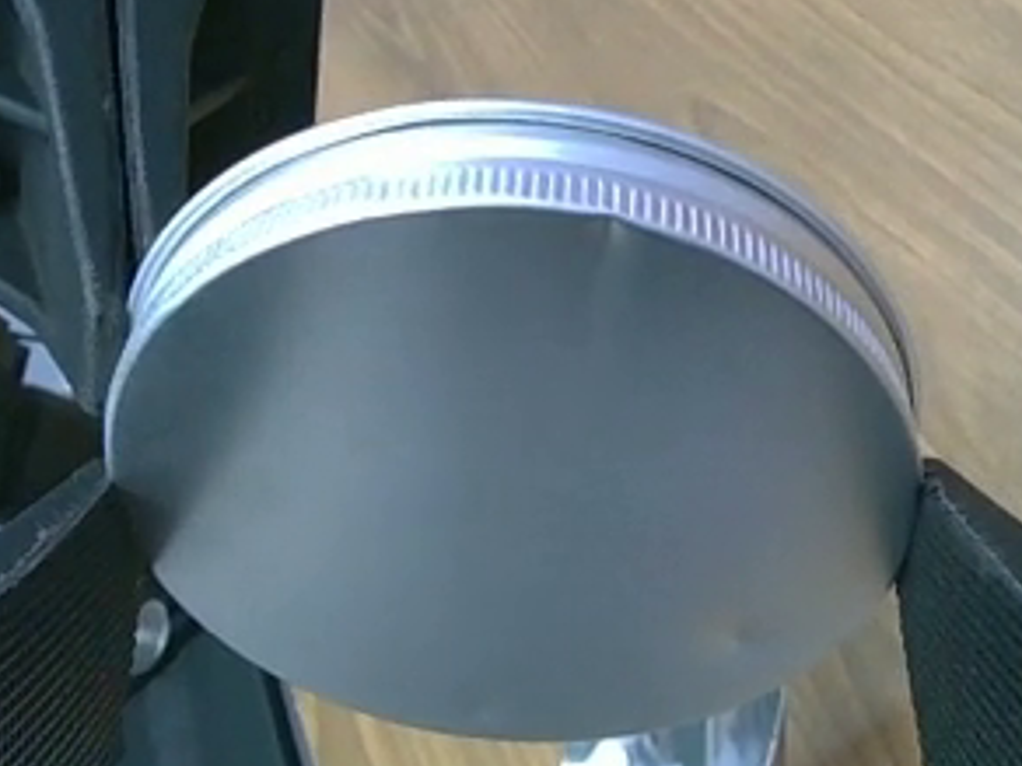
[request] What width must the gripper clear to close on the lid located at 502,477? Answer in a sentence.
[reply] I'd estimate 75 millimetres.
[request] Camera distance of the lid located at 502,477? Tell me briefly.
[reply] 128 millimetres, roughly.
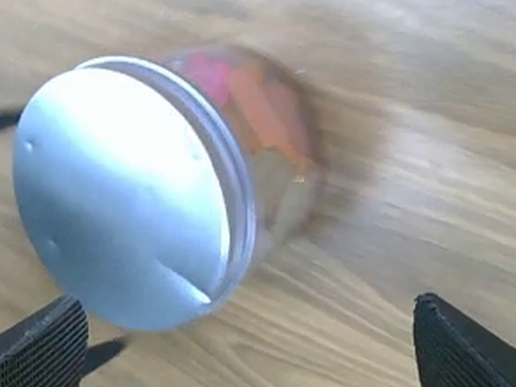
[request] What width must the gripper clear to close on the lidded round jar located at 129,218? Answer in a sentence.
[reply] I'd estimate 104 millimetres.
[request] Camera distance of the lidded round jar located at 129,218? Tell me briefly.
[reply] 205 millimetres, roughly.
